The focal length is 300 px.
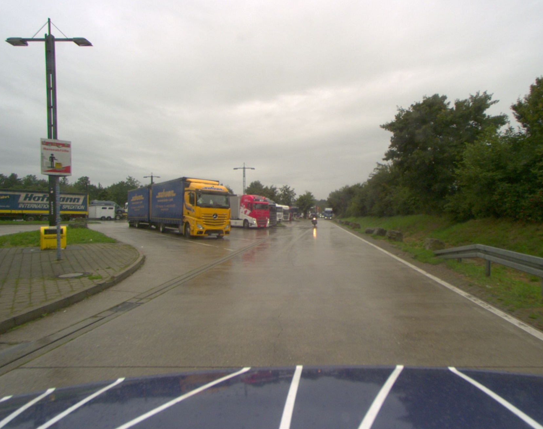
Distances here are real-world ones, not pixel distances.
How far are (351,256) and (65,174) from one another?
964cm

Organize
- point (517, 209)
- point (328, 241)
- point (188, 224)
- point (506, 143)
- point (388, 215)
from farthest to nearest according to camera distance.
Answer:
point (388, 215) > point (188, 224) > point (328, 241) > point (506, 143) > point (517, 209)

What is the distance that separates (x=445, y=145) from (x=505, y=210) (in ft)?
23.7

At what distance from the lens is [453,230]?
593 inches

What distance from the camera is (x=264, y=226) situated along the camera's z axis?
34182 millimetres

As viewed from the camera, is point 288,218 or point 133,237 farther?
point 288,218

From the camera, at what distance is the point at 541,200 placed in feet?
29.2

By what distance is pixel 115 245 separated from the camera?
48.3 feet

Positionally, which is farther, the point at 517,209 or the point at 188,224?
the point at 188,224

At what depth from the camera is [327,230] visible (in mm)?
30421

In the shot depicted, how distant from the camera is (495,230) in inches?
469

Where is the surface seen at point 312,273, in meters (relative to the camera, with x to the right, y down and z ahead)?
(1.20, 1.66, 8.34)

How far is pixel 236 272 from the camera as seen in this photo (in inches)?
359

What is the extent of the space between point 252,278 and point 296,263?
2632mm

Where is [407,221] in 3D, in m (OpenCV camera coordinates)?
(11.21, 0.59, 23.26)

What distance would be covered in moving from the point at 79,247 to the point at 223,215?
7901 mm

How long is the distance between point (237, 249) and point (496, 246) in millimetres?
11168

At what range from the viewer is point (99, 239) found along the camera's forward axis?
16696 millimetres

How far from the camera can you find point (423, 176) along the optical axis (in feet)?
63.8

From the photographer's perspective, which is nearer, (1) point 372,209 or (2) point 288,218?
(1) point 372,209

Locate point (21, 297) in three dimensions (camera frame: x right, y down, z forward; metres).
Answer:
(-4.68, 1.58, 6.13)

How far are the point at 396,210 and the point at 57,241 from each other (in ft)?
82.7

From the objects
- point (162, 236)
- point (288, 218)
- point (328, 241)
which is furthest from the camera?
point (288, 218)
